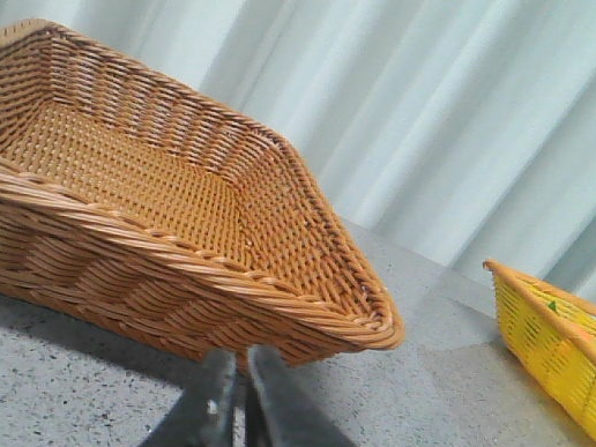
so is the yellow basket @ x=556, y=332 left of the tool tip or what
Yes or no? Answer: no
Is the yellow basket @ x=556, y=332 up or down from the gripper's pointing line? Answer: down
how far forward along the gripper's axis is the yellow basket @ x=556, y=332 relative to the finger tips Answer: 31.3 centimetres
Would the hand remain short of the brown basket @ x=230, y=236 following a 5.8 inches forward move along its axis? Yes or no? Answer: yes
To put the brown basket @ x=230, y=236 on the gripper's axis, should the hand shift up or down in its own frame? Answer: down
